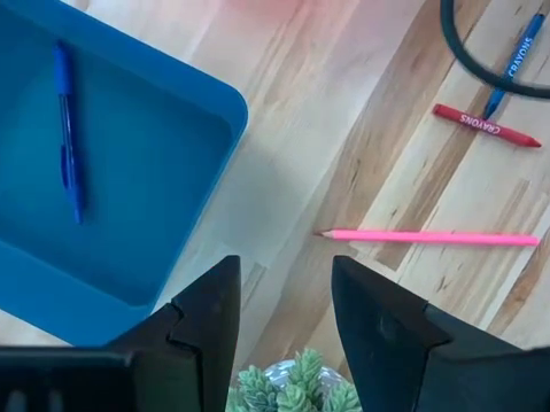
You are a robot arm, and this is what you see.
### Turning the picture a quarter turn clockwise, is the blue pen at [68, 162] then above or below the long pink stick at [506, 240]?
Above

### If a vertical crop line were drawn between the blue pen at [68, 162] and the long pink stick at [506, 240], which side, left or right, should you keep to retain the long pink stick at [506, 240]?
Right

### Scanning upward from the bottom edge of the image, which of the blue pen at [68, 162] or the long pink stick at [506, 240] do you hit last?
The blue pen

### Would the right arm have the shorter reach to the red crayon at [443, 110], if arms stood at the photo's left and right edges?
Yes

